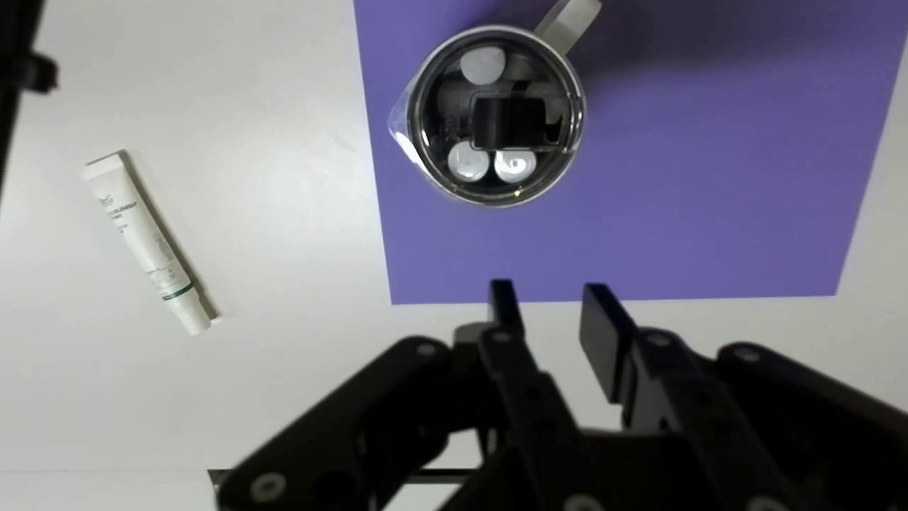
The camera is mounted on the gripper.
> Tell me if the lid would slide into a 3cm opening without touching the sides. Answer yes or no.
no
